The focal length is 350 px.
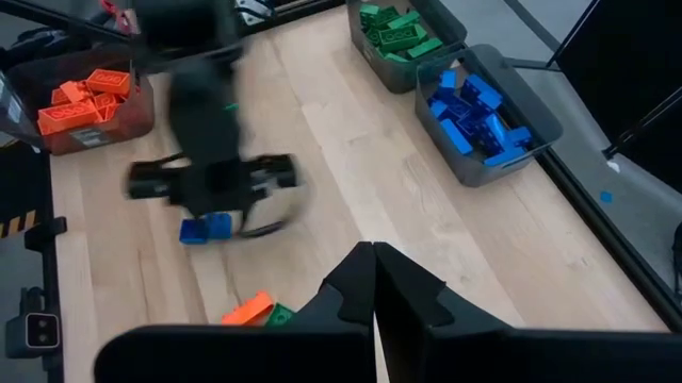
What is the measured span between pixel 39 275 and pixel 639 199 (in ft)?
6.04

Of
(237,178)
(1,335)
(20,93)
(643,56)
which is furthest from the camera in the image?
(643,56)

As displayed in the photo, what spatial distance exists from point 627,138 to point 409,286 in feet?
5.68

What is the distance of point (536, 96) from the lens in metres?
0.51

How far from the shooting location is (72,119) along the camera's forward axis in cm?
53.1

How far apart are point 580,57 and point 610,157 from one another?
459 mm

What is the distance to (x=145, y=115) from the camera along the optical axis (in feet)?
1.86

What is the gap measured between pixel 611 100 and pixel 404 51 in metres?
1.29

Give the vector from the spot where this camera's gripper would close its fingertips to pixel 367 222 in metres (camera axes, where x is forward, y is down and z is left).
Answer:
(0.395, 0.023, -0.025)

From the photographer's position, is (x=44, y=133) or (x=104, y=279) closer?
(x=104, y=279)

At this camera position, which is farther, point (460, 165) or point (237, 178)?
point (460, 165)

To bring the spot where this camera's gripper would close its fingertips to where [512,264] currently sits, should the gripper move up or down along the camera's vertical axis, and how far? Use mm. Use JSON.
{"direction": "down", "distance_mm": 78}

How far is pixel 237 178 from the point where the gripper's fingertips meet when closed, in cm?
24.7

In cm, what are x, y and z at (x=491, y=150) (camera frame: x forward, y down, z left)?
(52.0, -6.6, -22.5)

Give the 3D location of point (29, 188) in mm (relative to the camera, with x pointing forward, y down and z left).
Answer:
(543, -9, 498)

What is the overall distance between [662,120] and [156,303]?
5.413ft

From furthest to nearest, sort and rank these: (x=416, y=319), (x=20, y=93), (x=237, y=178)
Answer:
1. (x=20, y=93)
2. (x=237, y=178)
3. (x=416, y=319)

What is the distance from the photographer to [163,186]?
360mm

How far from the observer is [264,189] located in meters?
0.40

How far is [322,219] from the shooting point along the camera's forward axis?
1.668 ft

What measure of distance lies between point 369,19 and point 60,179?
0.59 metres

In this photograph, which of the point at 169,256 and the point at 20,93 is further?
the point at 20,93

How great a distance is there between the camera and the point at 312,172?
1.780 ft

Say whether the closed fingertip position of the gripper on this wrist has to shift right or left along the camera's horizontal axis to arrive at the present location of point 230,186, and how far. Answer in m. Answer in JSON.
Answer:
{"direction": "left", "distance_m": 0.117}

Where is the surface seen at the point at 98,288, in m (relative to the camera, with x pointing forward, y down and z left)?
(0.477, 0.132, 0.341)

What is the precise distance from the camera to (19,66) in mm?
547

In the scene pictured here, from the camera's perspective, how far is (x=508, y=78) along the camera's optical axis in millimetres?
542
